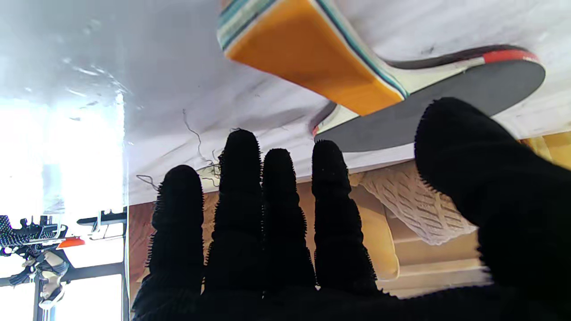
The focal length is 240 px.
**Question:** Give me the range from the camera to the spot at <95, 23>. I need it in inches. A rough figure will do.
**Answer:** roughly 3 in

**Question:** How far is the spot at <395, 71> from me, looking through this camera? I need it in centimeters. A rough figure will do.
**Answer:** roughly 12 cm

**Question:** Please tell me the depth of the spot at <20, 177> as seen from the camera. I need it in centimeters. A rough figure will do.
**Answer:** roughly 19 cm

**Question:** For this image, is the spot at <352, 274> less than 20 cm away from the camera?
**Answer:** yes

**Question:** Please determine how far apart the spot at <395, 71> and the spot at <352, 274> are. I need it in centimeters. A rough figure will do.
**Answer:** roughly 10 cm

